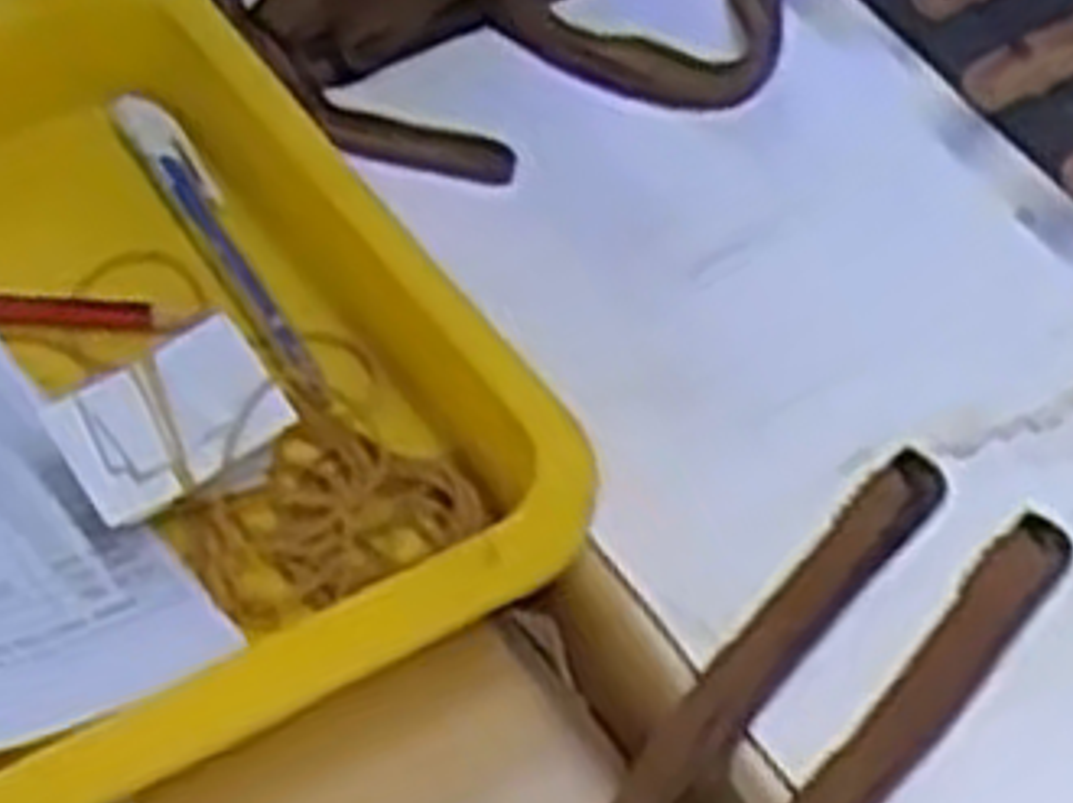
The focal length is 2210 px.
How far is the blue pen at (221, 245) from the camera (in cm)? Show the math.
Opposite edges: (129, 96), (329, 415)
Real size across the line of sight ~ 10.5 cm
Size in pixels = sqrt((329 - 129)**2 + (415 - 96)**2) = 377 px
Depth = focal length * real size / size in pixels = 2210 * 10.5 / 377 = 61.6 cm
